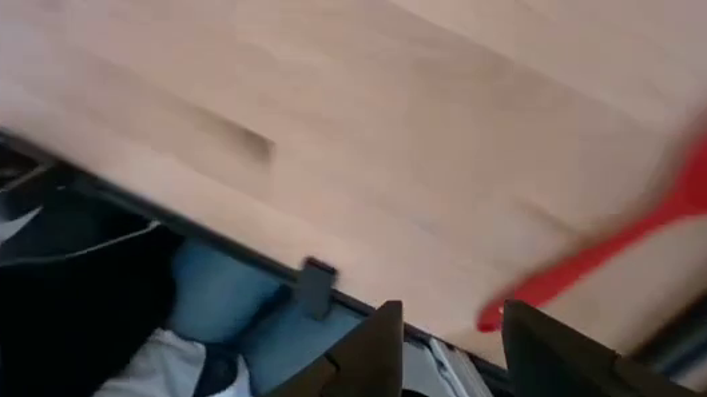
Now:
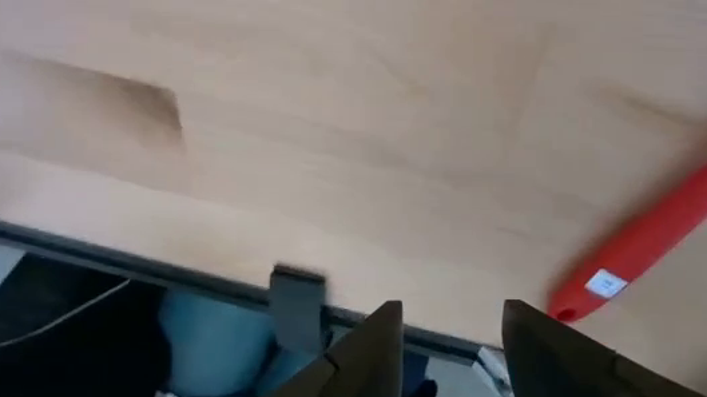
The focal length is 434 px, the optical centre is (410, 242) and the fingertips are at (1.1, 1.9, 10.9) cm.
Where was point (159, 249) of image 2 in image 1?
[214, 221]
